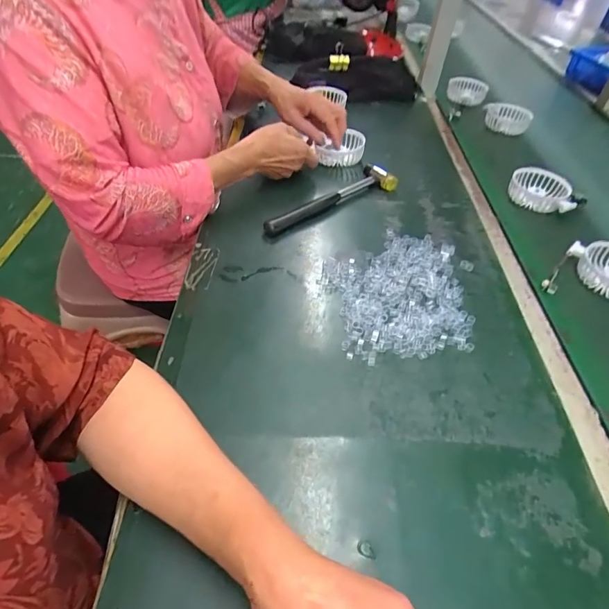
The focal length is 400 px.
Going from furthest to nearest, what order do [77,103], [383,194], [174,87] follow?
[383,194], [174,87], [77,103]

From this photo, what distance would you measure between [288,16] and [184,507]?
138.4 centimetres

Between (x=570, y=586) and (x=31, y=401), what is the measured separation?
0.414 m

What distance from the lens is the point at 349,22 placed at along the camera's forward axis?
1063 millimetres

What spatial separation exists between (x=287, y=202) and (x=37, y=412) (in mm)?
408

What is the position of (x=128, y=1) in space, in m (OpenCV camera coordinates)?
(-0.201, -0.347, 0.459)

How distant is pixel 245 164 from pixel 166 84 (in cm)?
13.7

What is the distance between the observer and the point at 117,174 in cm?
47.4

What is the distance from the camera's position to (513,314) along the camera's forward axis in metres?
0.473

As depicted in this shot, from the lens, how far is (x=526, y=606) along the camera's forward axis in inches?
11.53

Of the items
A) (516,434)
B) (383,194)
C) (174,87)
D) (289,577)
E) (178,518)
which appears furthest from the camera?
(383,194)

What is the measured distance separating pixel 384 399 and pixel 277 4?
1.155 m

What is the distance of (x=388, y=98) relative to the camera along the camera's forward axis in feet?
2.752

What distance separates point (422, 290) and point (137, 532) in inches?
14.89

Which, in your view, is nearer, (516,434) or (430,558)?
(430,558)

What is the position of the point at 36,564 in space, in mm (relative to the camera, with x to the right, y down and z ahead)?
(-152, 148, 228)

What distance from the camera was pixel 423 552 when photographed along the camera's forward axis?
314 millimetres

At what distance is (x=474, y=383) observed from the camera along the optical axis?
414 millimetres

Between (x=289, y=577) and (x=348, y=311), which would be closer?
(x=289, y=577)

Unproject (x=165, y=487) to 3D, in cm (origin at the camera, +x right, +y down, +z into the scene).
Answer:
(-9.8, 13.0, 28.3)

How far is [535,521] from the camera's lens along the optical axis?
0.328m

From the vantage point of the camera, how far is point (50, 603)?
0.240 m

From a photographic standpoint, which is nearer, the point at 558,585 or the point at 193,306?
the point at 558,585
